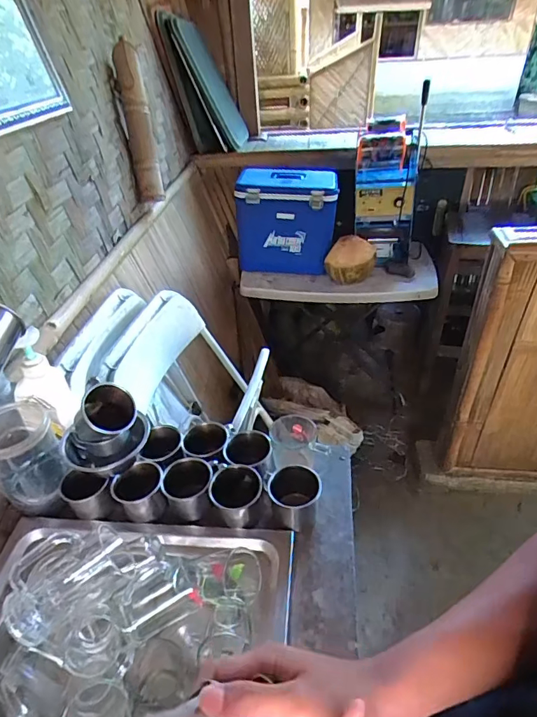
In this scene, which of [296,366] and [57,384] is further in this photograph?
[296,366]

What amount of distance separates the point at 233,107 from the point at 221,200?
18.26 inches

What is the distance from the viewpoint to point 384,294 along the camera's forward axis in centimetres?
167.0

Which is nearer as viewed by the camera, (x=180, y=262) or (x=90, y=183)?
(x=90, y=183)

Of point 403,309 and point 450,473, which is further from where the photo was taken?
point 403,309

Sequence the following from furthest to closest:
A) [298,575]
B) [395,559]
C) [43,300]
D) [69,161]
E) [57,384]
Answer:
[395,559] → [69,161] → [43,300] → [57,384] → [298,575]

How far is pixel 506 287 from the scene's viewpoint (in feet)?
3.822

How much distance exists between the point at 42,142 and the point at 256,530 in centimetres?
93.2

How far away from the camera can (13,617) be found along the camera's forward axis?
519 millimetres

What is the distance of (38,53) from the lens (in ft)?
3.268

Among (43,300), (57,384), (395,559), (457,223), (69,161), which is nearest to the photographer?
(57,384)

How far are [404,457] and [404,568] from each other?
44.2cm

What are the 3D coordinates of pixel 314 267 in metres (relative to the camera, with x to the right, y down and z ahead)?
(0.176, -0.346, 1.748)

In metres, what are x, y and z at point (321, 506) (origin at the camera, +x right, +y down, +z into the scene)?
(0.079, 0.220, 0.680)

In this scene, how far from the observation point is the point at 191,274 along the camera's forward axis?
5.597 ft

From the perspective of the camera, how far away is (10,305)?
86.2cm

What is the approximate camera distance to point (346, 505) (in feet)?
2.213

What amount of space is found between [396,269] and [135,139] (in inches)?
39.98

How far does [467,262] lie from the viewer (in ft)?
6.198

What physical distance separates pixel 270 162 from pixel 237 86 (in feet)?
1.715

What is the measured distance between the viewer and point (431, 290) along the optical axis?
165.2 centimetres

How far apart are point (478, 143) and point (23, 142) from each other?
5.678 feet

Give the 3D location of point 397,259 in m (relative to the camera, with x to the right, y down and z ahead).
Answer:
(0.501, -0.382, 1.771)
